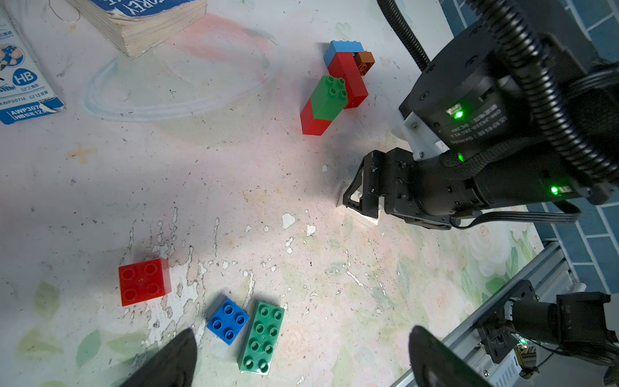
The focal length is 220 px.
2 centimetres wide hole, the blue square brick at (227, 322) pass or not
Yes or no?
no
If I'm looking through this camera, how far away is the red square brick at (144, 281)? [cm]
It's about 19.0 centimetres away.
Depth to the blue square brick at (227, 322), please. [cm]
It's roughly 22.4 centimetres from the lens.
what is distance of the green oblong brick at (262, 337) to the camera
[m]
About 0.233 metres.
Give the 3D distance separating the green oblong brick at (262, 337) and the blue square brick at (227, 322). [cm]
Looks like 4.0 centimetres.
